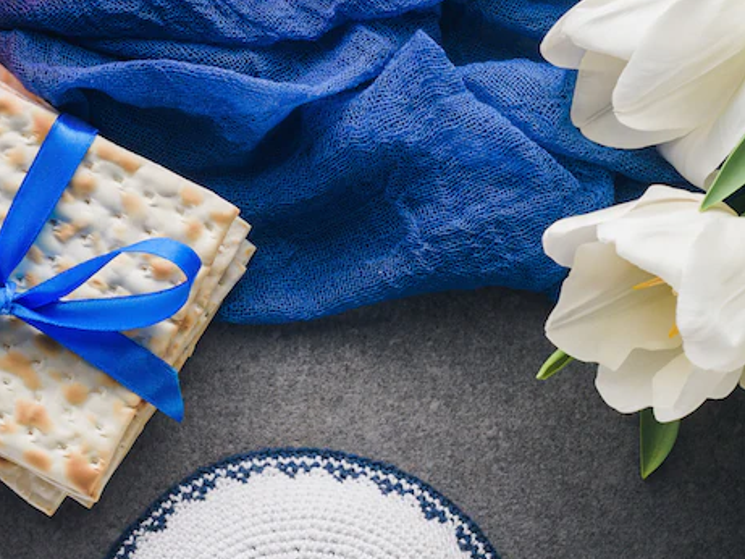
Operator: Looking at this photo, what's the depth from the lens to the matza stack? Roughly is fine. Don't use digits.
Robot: five hundred forty-nine millimetres
